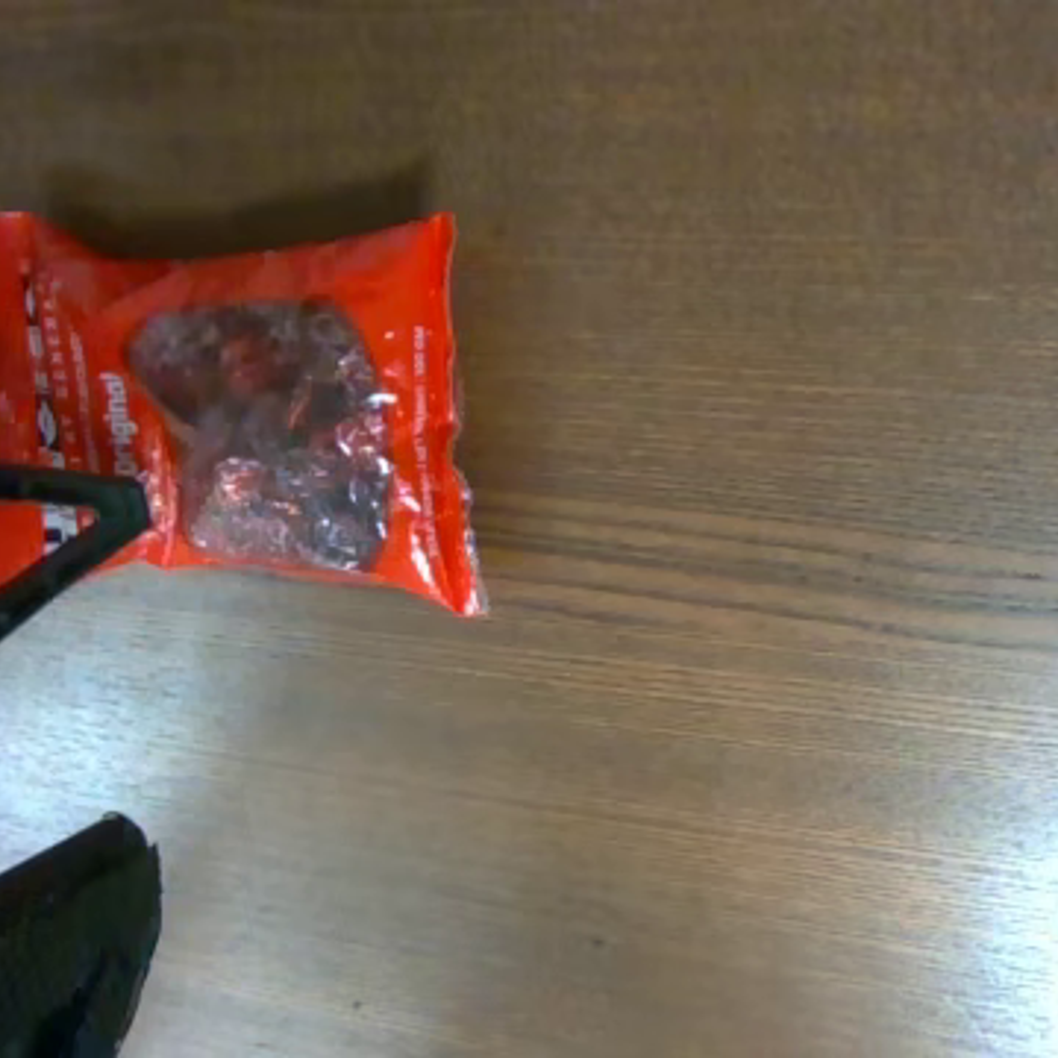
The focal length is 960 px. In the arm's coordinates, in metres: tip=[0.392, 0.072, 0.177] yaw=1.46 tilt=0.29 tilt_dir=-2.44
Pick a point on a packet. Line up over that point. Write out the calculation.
Packet: at (221, 377)
Where the gripper would land: (753, 505)
Gap right in the image ≈ -0.148 m
Gap up in the image ≈ 0.035 m
Image right, in the arm's axes = (cos(yaw), sin(yaw)) = (cos(1.46), sin(1.46)) = (0.111, 0.994)
Image up, in the arm's axes = (-sin(yaw), cos(yaw)) = (-0.994, 0.111)
Move = gap right × image right + gap up × image up = -0.148 × (0.111, 0.994) + 0.035 × (-0.994, 0.111) = (-0.051, -0.143) m
Goal = tip + move = (0.392, 0.072) + (-0.051, -0.143) = (0.341, -0.071) m
Distance to move = √((-0.051)² + (-0.143)²) = 0.152 m
Already lined up (within 0.02 m)? 0.152 ≥ 0.02, so no
